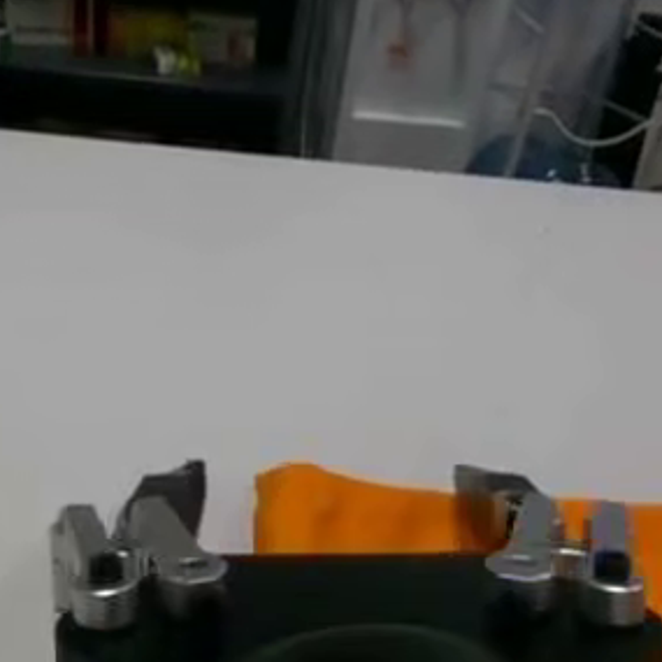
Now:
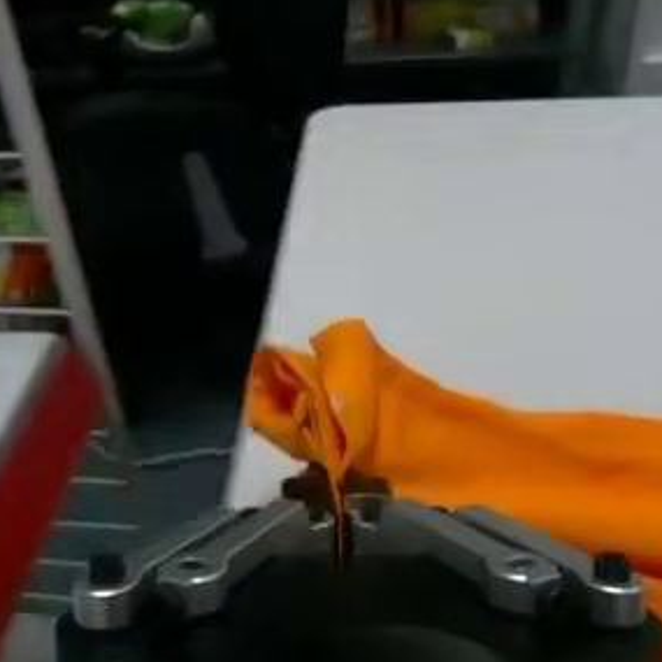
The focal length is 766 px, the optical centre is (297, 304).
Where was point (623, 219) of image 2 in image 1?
[27, 353]
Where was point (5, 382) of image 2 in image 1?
out of view
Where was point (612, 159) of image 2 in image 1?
[89, 235]
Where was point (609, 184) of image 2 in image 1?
[53, 281]
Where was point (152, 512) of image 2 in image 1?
out of view
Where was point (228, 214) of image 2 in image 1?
out of view
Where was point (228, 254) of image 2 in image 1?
out of view
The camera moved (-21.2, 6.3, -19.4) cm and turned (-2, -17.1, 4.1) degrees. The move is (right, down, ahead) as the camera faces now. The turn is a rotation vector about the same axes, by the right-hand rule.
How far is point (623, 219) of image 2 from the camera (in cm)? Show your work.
Match in image 1: (27, 353)
Lens distortion: small
Corrected for the turn = (27, 353) rotated by (2, 17.1, -4.1) degrees = (269, 334)
Parallax in x = 269 - 623 = -354 px
Pixels from centre = 269 - 297 = -28 px
Depth = (focal length · move right - pixels from centre · move ahead) / parallax = (766 · (-21.2) - (-28) · (-19.4)) / (-354) = (-16239.2 - 543.2) / (-354) = -16782.4 / (-354) = 47.4 cm
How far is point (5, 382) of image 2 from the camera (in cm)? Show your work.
Match in image 1: out of view, so can't triangulate
Depth ≈ 41.3 cm
